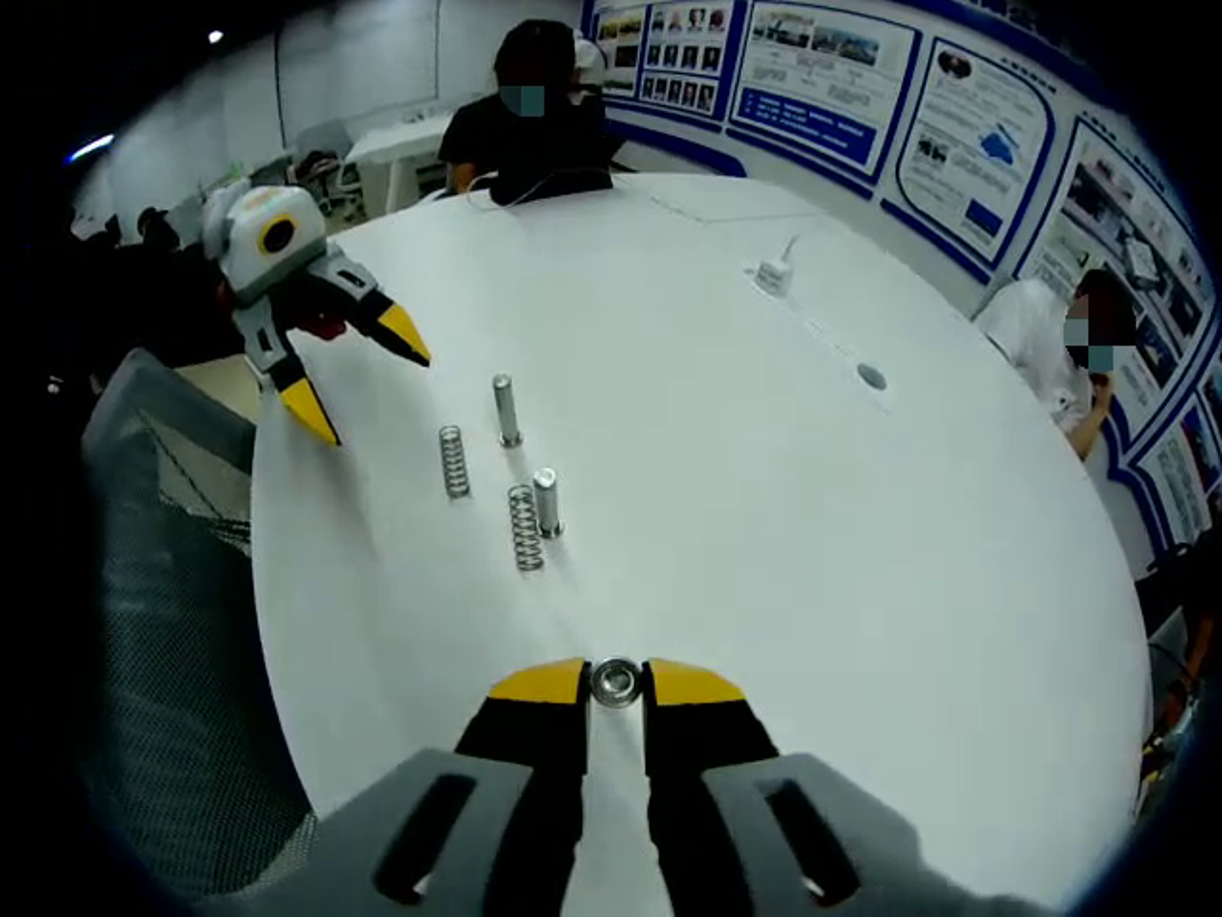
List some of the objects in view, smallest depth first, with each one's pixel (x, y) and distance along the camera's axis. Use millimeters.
silver metal pin: [545, 482], 193 mm
silver metal pin: [503, 390], 230 mm
metal spring: [527, 547], 232 mm
metal spring: [453, 463], 255 mm
white power adapter: [774, 276], 412 mm

